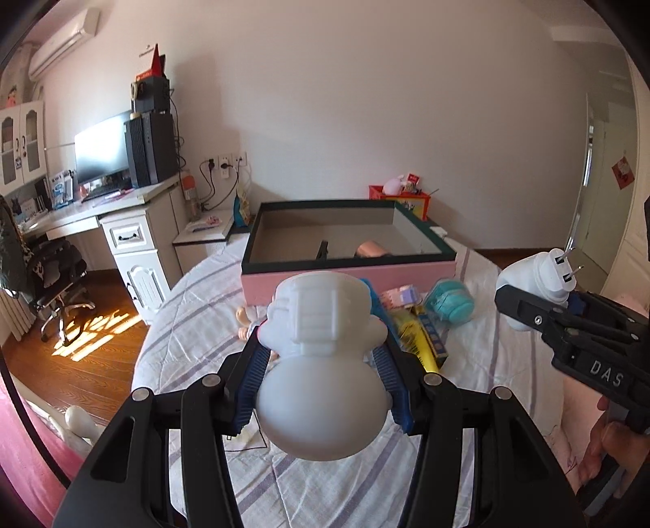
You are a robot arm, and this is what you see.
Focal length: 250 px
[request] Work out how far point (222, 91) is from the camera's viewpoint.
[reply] 107.2 centimetres.
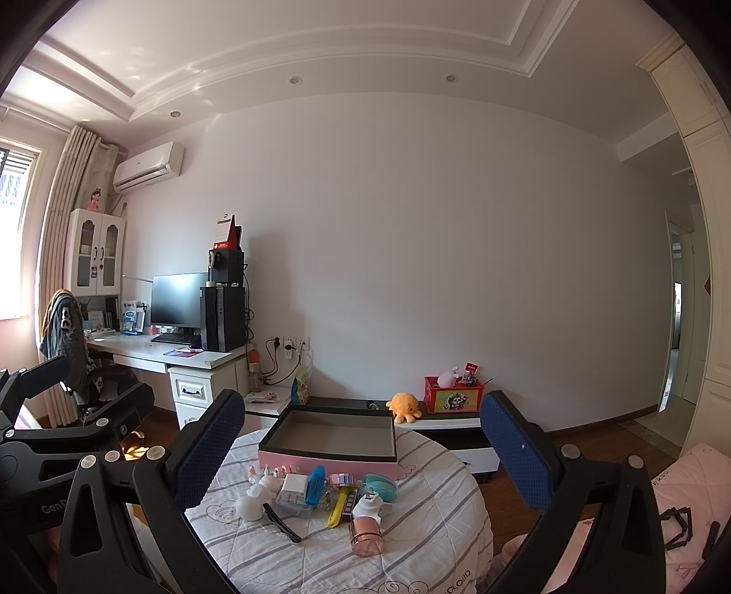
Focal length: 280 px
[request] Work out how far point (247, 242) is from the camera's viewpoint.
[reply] 173.2 centimetres.
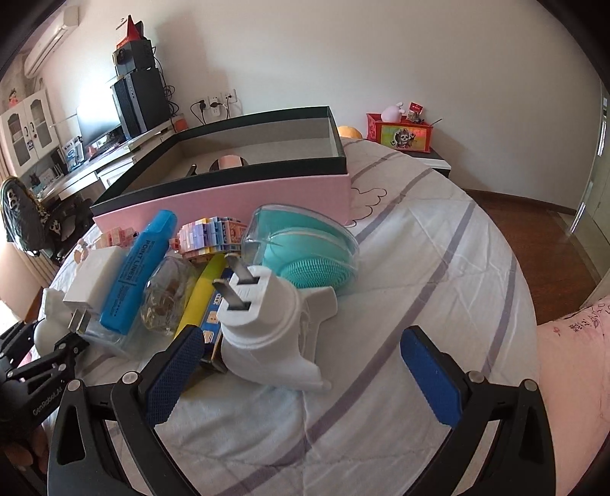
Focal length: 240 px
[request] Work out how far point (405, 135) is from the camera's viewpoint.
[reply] 98.7 centimetres.
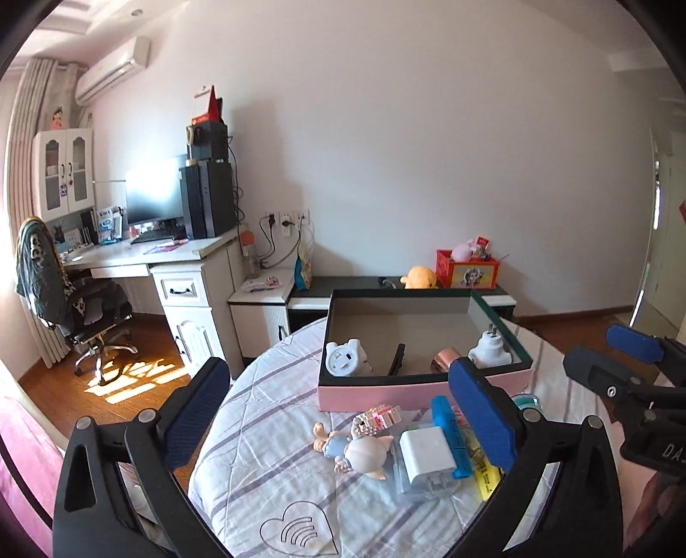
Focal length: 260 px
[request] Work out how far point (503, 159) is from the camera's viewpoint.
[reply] 122.2 centimetres.
